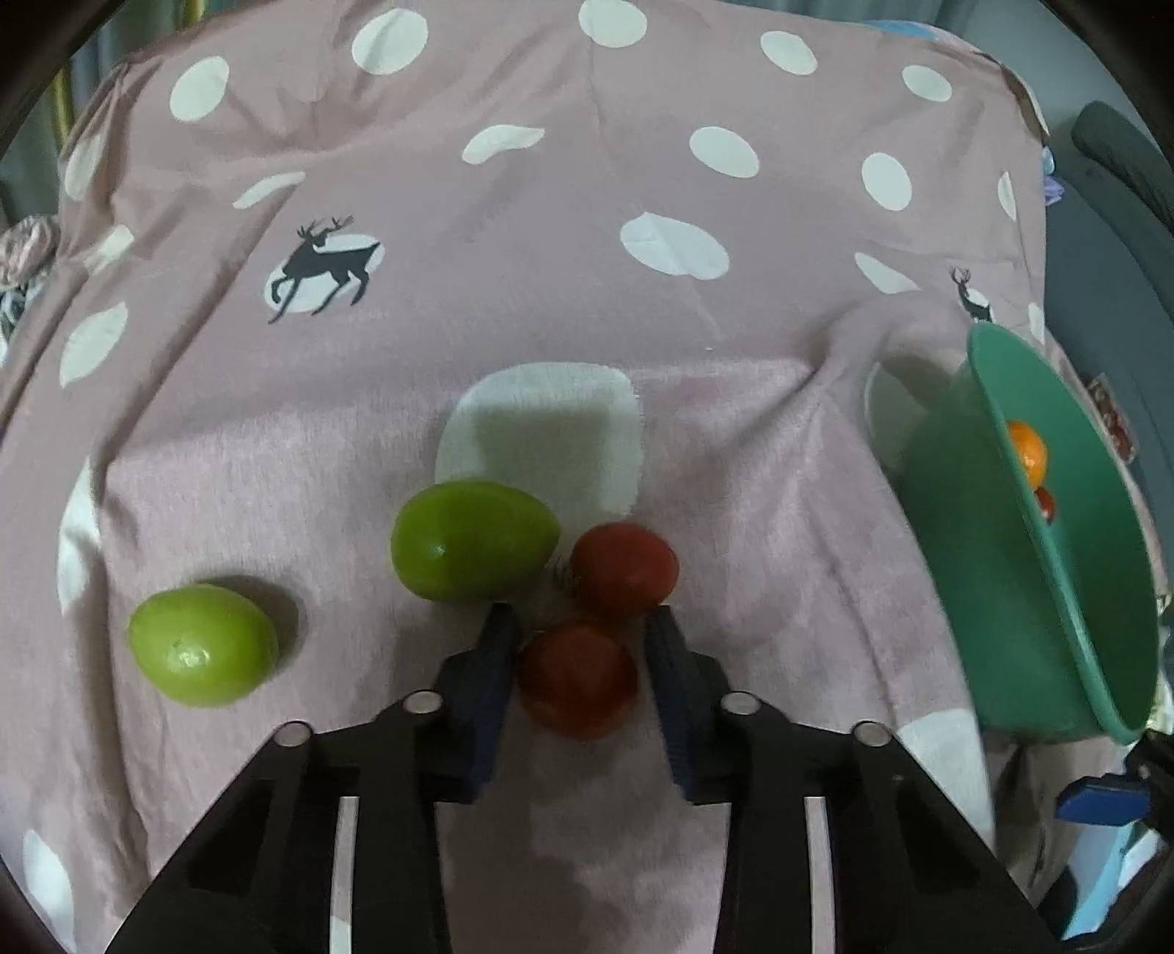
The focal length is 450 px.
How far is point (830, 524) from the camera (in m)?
0.136
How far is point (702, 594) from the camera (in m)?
0.136
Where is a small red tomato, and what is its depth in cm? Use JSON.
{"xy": [625, 571], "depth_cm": 11.8}
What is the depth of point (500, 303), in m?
0.185
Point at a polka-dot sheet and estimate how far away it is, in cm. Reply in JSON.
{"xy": [609, 260], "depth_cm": 21.4}
